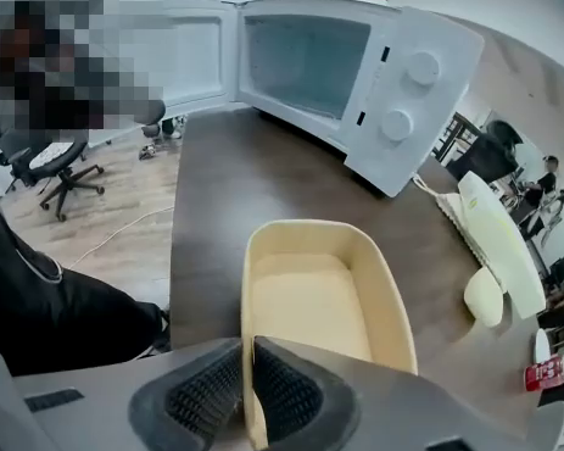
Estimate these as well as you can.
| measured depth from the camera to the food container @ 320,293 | 152 millimeters |
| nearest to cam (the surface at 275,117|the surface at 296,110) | the surface at 296,110 |
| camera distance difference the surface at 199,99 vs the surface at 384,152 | 107 millimeters |
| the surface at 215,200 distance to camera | 214 millimeters |
